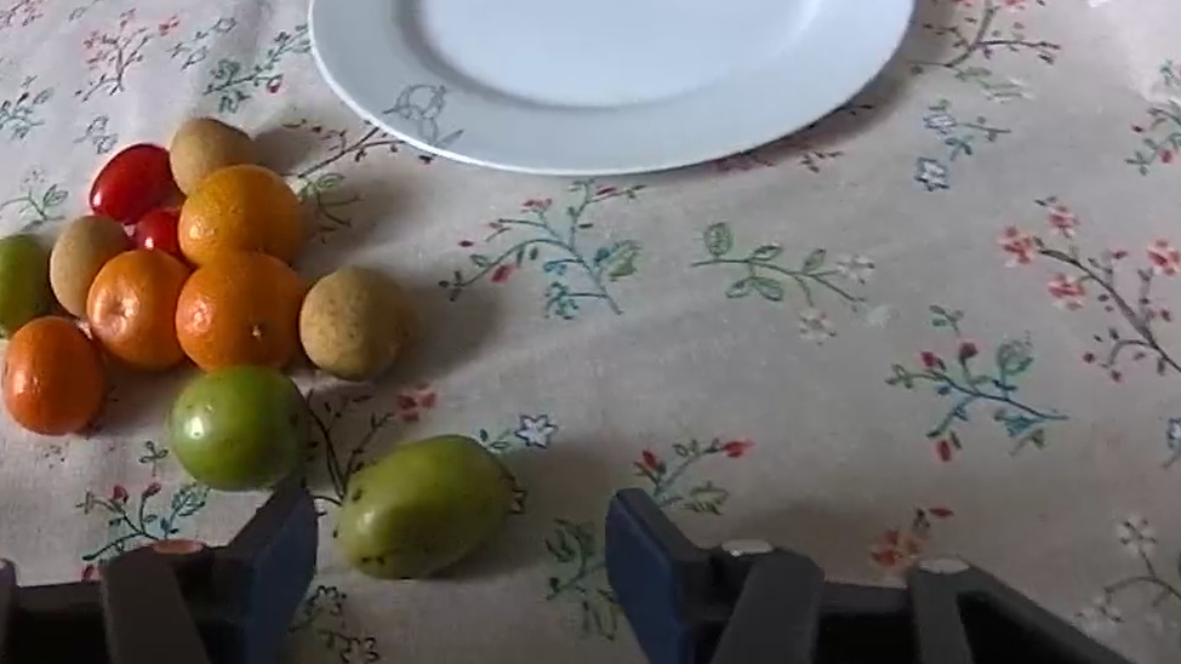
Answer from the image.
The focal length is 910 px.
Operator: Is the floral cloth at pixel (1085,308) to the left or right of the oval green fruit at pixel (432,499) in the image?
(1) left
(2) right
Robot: (2)
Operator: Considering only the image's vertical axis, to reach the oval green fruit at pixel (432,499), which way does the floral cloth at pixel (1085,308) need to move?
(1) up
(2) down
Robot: (2)
